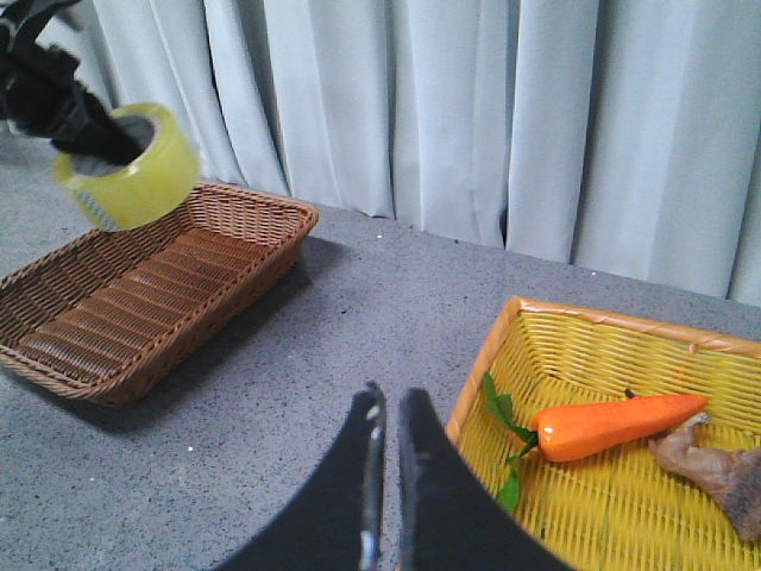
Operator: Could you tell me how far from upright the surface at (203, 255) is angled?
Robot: about 90 degrees
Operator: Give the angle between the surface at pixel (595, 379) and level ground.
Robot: about 62 degrees
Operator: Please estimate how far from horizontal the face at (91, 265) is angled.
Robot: about 67 degrees
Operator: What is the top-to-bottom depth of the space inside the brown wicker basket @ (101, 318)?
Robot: about 57 mm
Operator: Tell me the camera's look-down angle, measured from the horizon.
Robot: about 37 degrees
